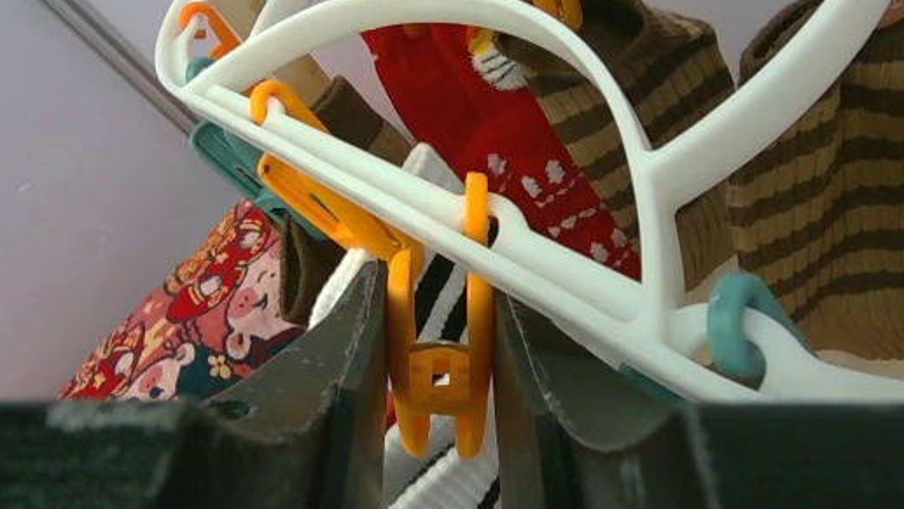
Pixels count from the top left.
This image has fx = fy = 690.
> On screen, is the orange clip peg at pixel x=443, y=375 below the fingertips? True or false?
true
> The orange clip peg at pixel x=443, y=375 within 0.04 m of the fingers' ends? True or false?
true
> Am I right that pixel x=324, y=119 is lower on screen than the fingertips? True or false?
false
